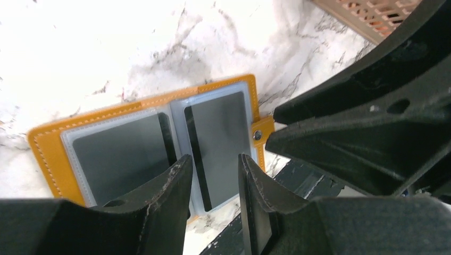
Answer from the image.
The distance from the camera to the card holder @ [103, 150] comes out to 13.4 cm.
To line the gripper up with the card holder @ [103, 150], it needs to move 6.5 cm left.
